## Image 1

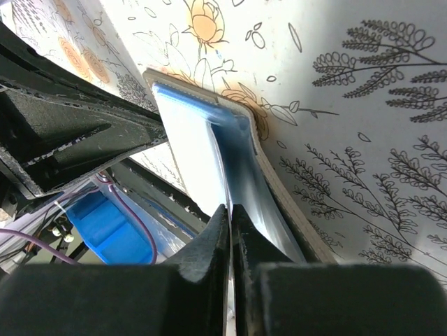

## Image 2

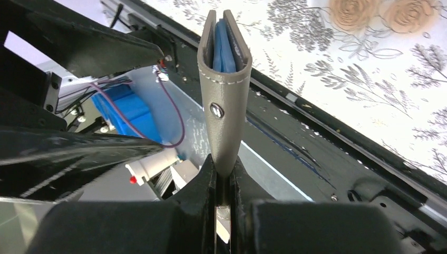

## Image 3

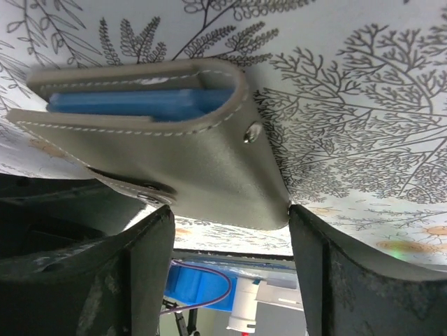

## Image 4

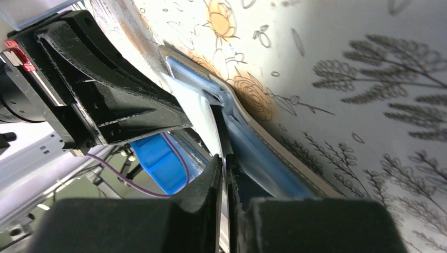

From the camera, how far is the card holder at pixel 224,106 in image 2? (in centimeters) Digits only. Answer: 8.2
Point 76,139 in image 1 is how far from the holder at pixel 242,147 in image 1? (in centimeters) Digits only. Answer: 9.6
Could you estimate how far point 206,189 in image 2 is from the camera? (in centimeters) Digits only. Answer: 8.8
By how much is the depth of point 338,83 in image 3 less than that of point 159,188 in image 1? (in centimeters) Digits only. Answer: 26.2
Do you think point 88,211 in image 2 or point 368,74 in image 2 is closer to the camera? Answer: point 88,211 in image 2
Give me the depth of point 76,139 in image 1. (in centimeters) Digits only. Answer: 16.9
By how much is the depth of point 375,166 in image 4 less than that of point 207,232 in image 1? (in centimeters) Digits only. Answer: 3.0
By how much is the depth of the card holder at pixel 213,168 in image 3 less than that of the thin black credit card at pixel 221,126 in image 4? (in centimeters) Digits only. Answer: 4.4
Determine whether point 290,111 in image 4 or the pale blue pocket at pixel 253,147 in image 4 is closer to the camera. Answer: point 290,111 in image 4
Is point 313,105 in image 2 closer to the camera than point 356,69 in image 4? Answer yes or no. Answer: No.
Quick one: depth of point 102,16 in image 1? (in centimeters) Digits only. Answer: 16.4
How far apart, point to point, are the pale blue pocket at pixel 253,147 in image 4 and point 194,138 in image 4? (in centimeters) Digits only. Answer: 21.2
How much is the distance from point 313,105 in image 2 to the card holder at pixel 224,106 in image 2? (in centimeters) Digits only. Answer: 21.7
